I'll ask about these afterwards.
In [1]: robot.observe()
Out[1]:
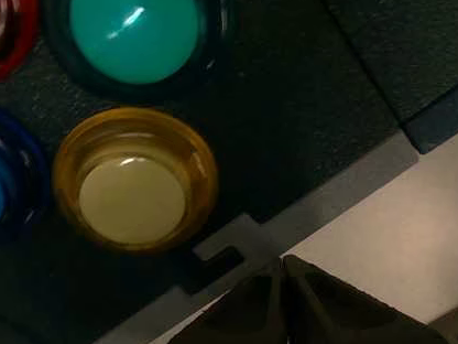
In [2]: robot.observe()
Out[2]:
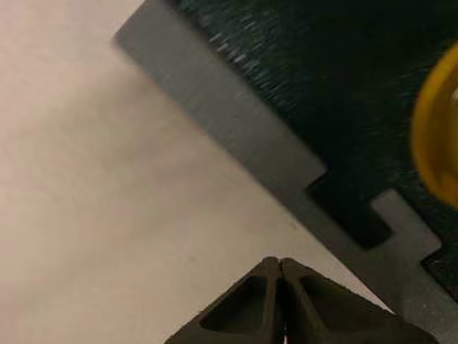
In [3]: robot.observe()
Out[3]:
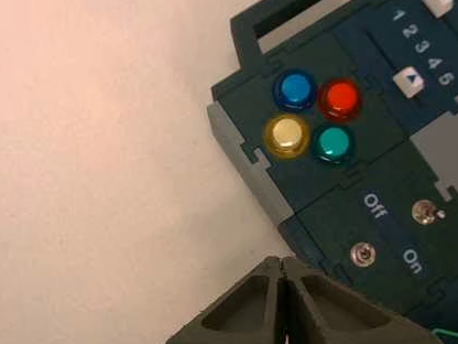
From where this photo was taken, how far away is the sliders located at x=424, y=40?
33.5 centimeters
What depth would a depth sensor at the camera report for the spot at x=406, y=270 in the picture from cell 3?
30.9 centimeters
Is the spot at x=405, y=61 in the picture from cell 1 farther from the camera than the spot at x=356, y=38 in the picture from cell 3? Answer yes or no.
no
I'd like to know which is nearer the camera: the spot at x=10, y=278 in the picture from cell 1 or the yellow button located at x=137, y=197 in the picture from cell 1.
the yellow button located at x=137, y=197 in the picture from cell 1
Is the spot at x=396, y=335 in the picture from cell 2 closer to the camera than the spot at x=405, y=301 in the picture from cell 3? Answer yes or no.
yes
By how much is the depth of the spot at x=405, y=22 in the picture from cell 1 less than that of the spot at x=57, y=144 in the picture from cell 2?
7.8 centimeters
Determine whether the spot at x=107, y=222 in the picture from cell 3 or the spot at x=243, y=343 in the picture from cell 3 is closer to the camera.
the spot at x=243, y=343 in the picture from cell 3
